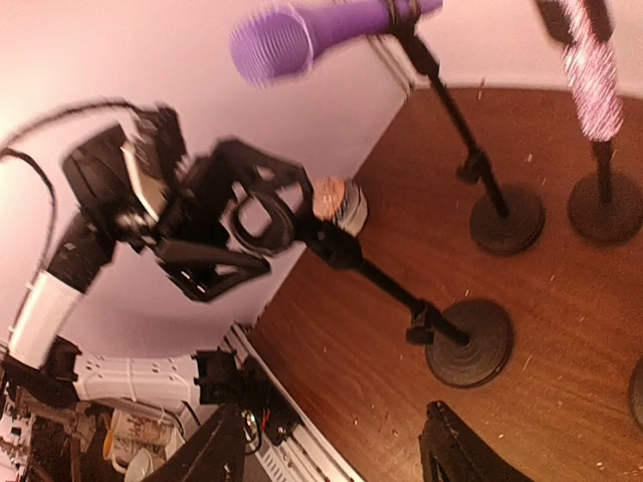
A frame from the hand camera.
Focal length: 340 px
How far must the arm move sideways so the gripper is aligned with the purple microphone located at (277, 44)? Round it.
From here, 3 cm to the left.
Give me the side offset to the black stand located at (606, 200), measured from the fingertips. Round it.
I'd say 34 cm to the right.
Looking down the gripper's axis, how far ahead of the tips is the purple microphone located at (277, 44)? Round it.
About 12 cm along the axis.
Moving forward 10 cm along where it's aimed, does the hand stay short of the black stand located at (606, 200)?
yes
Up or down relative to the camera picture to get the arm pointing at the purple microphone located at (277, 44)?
The gripper should go up.
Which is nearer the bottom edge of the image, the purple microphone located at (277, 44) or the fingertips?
The fingertips are nearer the bottom of the image than the purple microphone located at (277, 44).
